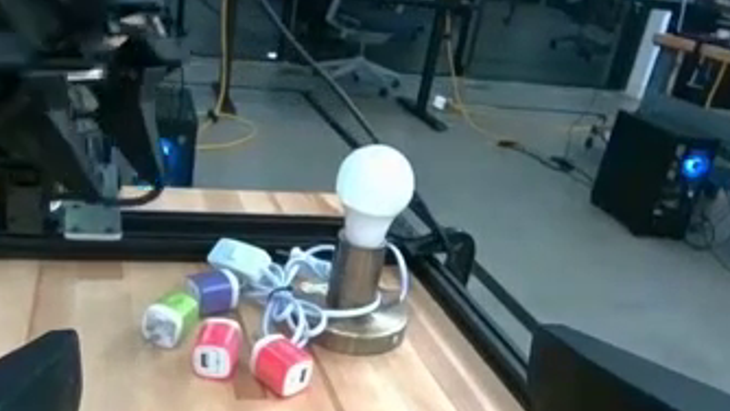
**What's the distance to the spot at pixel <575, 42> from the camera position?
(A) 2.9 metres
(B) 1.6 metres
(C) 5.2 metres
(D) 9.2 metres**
C

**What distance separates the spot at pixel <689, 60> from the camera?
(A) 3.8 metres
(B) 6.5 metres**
A

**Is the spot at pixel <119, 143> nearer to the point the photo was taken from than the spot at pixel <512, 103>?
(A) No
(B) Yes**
B

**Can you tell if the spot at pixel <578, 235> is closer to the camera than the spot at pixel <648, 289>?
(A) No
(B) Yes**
A

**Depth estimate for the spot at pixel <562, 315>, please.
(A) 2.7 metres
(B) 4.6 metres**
A

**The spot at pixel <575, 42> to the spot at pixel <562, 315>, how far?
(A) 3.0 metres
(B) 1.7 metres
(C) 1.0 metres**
A

